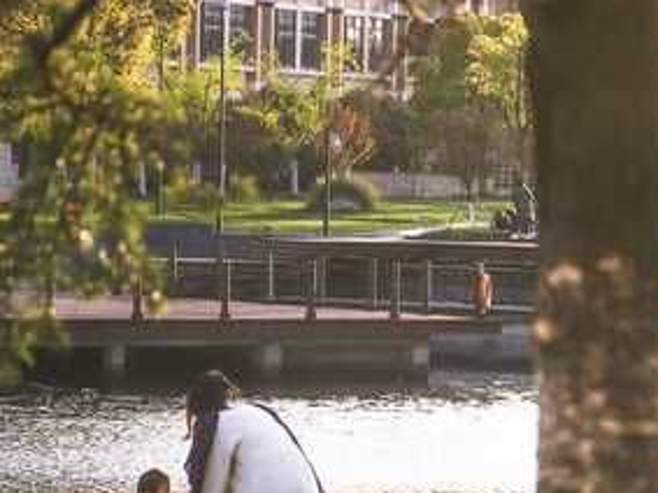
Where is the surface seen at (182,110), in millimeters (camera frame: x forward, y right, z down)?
(8159, -440, -408)

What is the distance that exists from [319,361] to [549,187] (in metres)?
40.4

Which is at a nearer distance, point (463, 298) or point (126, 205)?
point (126, 205)

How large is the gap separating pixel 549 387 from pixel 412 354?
40.6 meters

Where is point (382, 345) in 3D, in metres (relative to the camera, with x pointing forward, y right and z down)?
(47.02, 0.93, 1.71)

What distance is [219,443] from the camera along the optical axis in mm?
12958

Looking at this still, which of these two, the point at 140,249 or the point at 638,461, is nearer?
the point at 638,461

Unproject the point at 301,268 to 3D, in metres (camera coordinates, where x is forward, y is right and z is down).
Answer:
(55.43, -0.57, 0.45)

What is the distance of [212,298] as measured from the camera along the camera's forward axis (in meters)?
53.5

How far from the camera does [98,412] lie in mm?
39275

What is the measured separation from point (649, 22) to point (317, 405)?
115ft

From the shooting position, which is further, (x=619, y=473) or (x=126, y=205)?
(x=126, y=205)

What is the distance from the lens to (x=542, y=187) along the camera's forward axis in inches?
261

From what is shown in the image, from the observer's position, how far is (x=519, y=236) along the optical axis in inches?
2542

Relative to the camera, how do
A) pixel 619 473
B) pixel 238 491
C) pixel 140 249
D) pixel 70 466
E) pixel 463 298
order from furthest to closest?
pixel 463 298, pixel 70 466, pixel 238 491, pixel 140 249, pixel 619 473

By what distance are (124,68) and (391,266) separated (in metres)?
11.4

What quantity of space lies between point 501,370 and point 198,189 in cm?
4138

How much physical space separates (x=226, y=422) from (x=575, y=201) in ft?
21.9

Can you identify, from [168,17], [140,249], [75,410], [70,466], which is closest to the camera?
[140,249]

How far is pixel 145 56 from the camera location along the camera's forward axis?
65.7 metres

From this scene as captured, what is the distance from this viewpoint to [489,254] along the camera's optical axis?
58.0 m

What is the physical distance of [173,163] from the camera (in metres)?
7.96

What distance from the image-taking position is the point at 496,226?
66.1 metres
